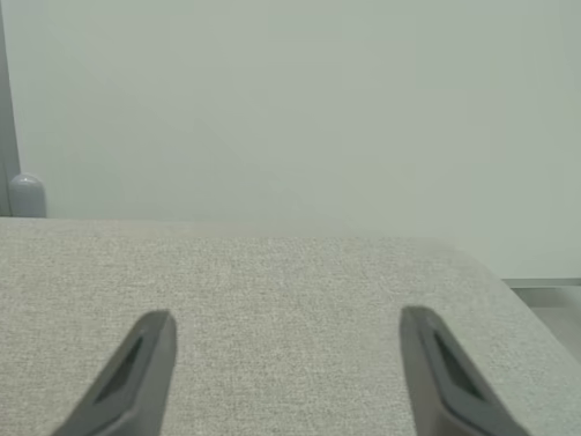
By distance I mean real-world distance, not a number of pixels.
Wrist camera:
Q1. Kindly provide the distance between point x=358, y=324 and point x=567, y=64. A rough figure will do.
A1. 628 millimetres

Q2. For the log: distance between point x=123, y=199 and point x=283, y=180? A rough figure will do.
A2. 214 millimetres

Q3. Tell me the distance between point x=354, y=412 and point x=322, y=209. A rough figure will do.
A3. 562 millimetres

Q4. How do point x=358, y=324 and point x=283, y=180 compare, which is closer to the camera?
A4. point x=358, y=324

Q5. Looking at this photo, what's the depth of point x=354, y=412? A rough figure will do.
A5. 266 millimetres

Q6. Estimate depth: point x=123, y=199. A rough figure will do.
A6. 739 millimetres

